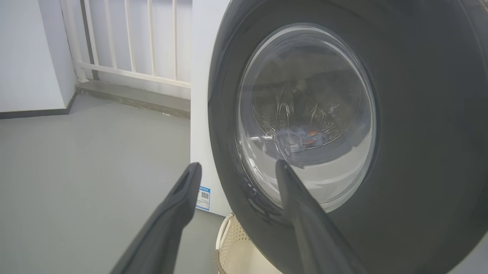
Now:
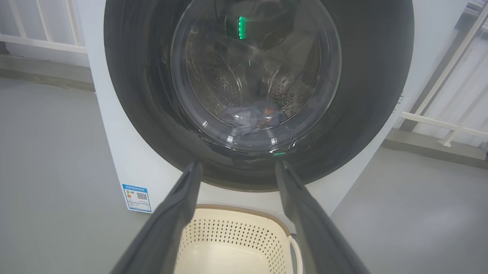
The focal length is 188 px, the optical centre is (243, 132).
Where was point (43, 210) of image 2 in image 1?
[127, 200]
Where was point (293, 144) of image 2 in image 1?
[332, 161]
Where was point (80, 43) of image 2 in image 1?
[156, 74]
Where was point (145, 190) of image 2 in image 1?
[209, 190]
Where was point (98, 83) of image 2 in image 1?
[191, 108]
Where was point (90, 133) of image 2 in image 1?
[159, 144]
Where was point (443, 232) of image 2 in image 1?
out of view
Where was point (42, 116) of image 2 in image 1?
[125, 129]
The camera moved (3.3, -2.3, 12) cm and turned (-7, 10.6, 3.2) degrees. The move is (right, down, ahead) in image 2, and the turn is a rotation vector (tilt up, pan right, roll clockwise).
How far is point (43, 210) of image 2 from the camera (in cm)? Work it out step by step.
Match in image 1: (127, 200)
Lens distortion: too large to triangulate
Depth by eye ≈ 49.1 cm
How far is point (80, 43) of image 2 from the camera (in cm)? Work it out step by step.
Match in image 1: (156, 74)
Lens distortion: too large to triangulate
Depth by eye ≈ 94.1 cm
